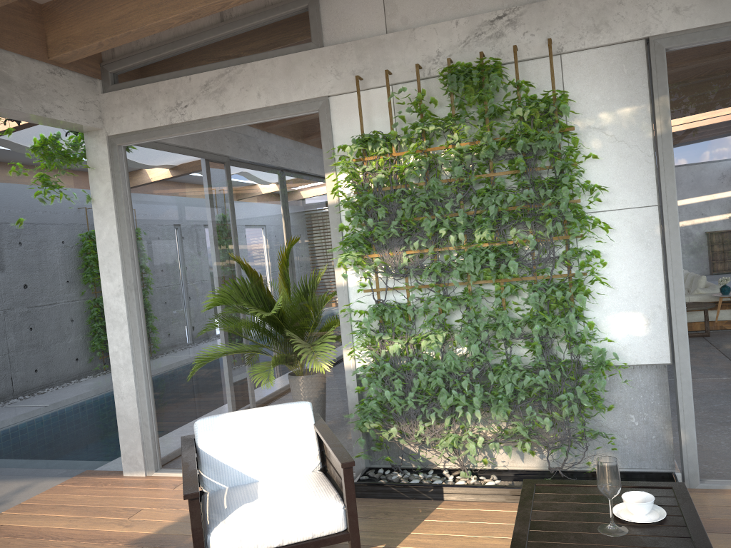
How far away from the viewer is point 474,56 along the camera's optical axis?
12.9ft

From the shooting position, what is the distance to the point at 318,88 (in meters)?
4.28

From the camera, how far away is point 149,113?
15.4 feet

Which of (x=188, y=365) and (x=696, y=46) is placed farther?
(x=188, y=365)

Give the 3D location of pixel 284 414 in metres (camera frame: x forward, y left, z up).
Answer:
(3.58, 0.46, -0.80)

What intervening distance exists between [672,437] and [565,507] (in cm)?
149

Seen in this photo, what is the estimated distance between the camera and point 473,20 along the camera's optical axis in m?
3.93

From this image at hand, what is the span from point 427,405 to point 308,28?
2.66 m

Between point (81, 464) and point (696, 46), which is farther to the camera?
point (81, 464)

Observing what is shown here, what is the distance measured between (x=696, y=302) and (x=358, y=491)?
2372 millimetres

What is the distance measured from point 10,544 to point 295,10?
3.90 m

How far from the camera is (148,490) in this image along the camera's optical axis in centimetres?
462

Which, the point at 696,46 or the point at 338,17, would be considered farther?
the point at 338,17

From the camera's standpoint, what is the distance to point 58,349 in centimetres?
971

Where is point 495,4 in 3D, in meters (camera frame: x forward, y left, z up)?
(3.92, -0.80, 1.67)

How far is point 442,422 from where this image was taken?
4278 mm

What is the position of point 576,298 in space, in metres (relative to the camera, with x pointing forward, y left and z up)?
(3.65, -1.22, -0.14)

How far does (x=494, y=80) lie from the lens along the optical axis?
145 inches

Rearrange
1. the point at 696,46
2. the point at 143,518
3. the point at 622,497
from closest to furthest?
1. the point at 622,497
2. the point at 696,46
3. the point at 143,518

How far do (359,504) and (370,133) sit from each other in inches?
94.6

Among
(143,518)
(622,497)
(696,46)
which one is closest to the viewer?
(622,497)

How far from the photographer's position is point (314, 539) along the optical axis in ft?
9.93

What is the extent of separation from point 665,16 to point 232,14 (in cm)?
282
